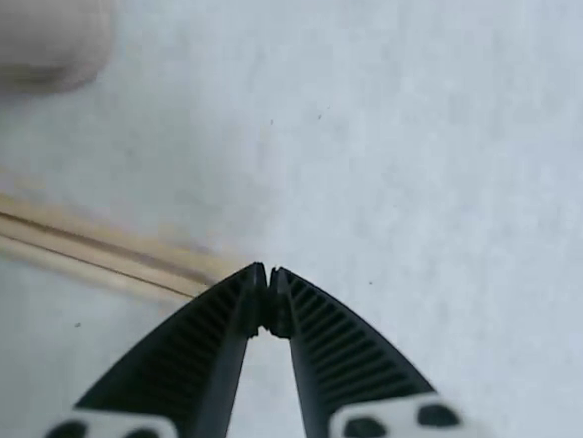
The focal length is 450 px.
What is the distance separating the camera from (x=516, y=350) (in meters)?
0.185

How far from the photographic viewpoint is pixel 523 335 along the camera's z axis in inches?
7.28

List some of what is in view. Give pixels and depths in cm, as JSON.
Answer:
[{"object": "loose chopsticks", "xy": [86, 243], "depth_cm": 17.3}]

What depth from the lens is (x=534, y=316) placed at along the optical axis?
0.605 ft

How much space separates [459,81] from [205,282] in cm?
12.5

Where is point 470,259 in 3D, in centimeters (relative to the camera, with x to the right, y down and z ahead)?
(7.2, 1.6, 18.1)

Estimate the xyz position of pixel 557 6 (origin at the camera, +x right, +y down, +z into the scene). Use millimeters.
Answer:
(101, -81, 171)

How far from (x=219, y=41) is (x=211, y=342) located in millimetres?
115

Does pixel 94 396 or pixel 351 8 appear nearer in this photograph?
pixel 94 396

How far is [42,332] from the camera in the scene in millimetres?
178

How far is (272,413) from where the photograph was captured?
18.1 cm

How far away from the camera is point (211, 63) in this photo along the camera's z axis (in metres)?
0.171

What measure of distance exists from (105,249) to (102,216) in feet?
0.043

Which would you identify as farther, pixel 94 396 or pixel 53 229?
pixel 53 229

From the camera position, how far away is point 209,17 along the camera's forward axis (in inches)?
6.65

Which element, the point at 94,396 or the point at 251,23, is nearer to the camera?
the point at 94,396

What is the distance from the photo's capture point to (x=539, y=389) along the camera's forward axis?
0.614ft

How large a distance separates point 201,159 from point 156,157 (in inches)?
0.67
